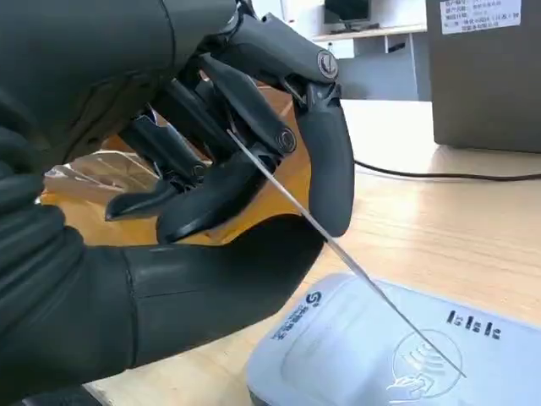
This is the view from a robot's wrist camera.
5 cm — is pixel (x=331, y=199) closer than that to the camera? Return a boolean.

False

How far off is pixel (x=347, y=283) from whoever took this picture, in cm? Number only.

21

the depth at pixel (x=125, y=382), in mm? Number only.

205

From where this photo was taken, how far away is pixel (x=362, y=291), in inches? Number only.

8

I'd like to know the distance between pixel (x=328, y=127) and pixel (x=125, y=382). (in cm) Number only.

18

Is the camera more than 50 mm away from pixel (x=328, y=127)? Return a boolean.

True

